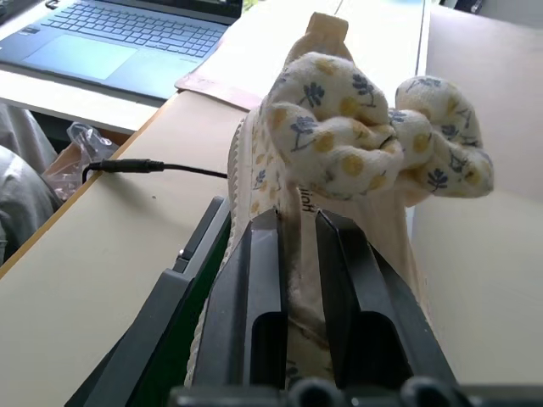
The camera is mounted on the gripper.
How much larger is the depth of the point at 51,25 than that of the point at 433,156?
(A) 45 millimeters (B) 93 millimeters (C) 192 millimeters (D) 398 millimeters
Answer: D
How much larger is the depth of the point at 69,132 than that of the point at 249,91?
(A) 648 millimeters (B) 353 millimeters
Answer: B
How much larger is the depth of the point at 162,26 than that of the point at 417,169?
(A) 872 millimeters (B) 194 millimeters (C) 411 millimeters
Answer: C
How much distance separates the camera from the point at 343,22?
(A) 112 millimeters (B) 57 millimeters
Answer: A
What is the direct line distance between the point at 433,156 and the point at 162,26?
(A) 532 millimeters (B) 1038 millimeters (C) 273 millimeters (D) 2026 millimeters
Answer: A
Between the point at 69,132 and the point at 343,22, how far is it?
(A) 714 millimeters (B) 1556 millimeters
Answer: A
